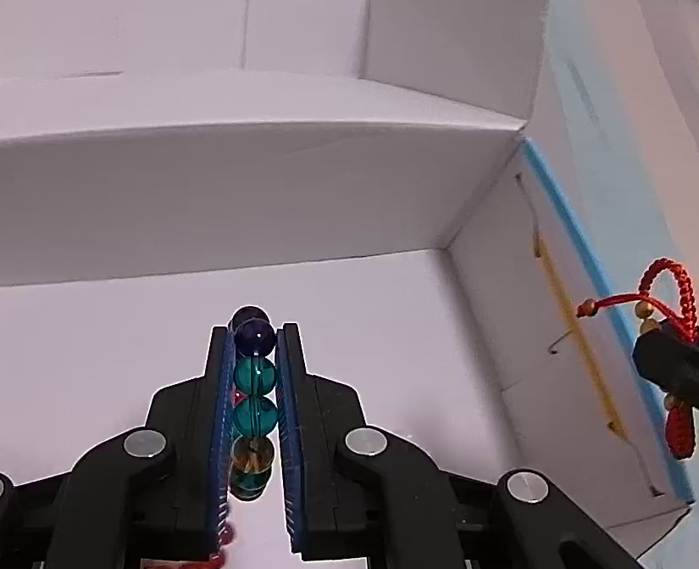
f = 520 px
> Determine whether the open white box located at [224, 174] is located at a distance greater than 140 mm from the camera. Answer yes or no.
Yes
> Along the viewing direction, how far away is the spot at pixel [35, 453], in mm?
228
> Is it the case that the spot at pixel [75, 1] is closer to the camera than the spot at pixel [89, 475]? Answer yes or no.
No
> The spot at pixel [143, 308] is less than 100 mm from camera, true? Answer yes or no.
No
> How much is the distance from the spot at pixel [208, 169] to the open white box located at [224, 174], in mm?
9
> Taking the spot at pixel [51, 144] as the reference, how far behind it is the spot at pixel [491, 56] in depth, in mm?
119
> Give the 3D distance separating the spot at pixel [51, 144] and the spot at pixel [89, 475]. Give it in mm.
175
